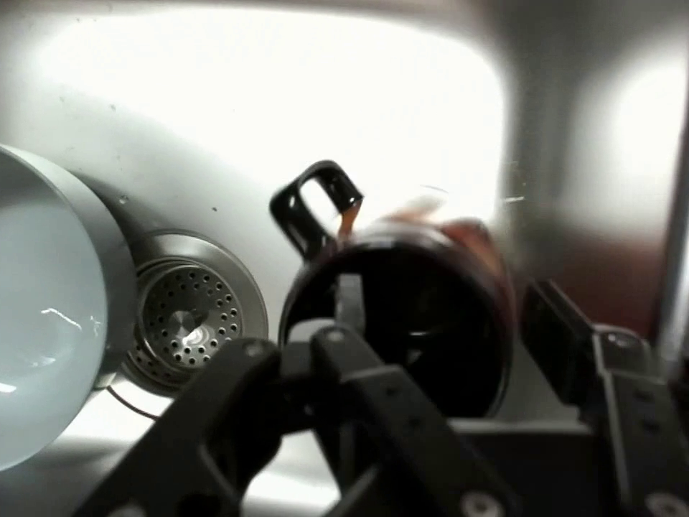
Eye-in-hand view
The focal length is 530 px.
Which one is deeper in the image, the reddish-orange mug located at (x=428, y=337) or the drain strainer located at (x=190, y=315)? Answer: Ranking the drain strainer located at (x=190, y=315) and the reddish-orange mug located at (x=428, y=337) by depth, the farther comes out as the drain strainer.
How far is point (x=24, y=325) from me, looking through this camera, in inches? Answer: Point (x=24, y=325) sits 12.5 inches from the camera.
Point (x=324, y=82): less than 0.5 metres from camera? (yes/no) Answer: Yes
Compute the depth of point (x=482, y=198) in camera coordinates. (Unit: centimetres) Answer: The depth of point (x=482, y=198) is 28.0 centimetres.
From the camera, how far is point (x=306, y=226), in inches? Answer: Measured from the camera, point (x=306, y=226) is 11.5 inches away.
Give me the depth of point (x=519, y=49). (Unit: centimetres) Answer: Point (x=519, y=49) lies at roughly 26.6 centimetres from the camera.
